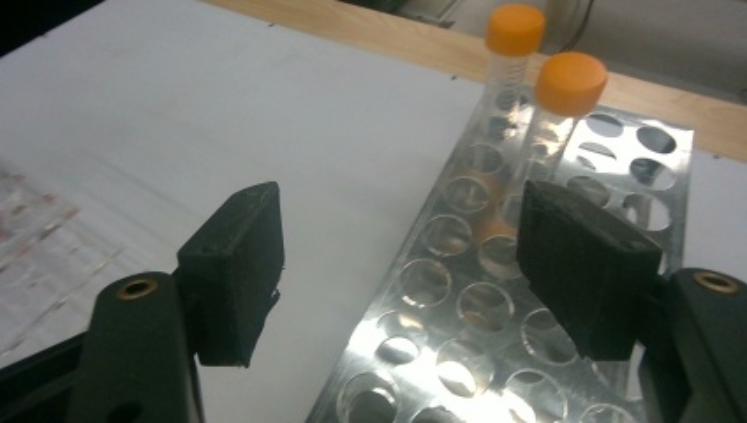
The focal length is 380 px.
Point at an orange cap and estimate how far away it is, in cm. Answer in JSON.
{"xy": [571, 81], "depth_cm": 12.2}
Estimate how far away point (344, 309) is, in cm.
21.5
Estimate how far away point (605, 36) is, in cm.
159.9
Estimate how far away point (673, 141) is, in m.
0.182
